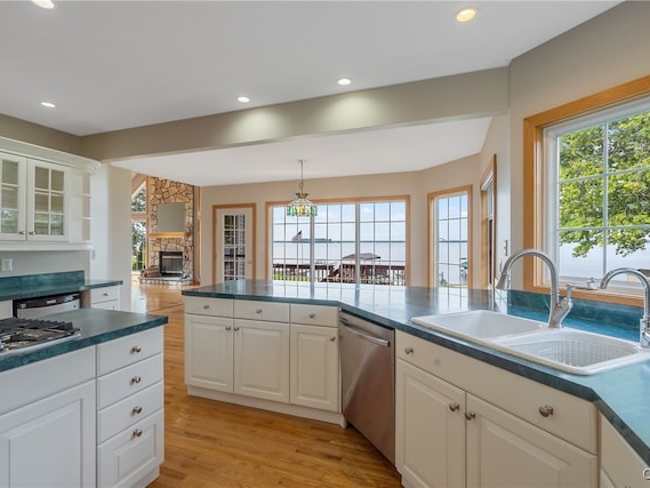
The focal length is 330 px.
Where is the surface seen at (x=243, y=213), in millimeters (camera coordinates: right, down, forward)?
(-1712, -649, 7034)

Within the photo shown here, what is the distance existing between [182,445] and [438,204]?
4.75 metres

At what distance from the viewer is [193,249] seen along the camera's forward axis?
10267mm

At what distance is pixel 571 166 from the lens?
2.00 metres

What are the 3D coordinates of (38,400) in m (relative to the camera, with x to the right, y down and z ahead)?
(-1.04, 0.57, 1.21)

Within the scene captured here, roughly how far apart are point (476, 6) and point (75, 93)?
303 cm

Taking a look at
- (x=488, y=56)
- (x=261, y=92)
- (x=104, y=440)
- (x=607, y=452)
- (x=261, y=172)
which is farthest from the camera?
(x=261, y=172)

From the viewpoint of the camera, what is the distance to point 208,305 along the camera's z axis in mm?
2616

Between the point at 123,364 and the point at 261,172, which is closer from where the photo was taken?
the point at 123,364

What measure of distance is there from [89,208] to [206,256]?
368cm

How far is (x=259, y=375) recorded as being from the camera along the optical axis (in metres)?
2.48

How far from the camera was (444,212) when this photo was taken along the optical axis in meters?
5.33

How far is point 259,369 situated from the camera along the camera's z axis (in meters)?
2.48

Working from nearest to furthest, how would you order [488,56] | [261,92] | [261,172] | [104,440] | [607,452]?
[607,452], [104,440], [488,56], [261,92], [261,172]

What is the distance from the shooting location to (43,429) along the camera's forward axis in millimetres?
1224

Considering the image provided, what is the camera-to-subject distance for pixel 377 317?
6.03 ft

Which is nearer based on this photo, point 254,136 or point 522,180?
point 522,180

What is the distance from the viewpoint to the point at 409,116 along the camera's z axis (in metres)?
2.61

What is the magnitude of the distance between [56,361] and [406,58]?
2.50 metres

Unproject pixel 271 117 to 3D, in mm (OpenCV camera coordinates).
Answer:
(-489, -1152, 3036)

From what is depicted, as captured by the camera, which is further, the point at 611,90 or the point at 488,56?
the point at 488,56

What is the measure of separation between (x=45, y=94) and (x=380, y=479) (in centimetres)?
378

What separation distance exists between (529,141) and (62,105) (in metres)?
3.84
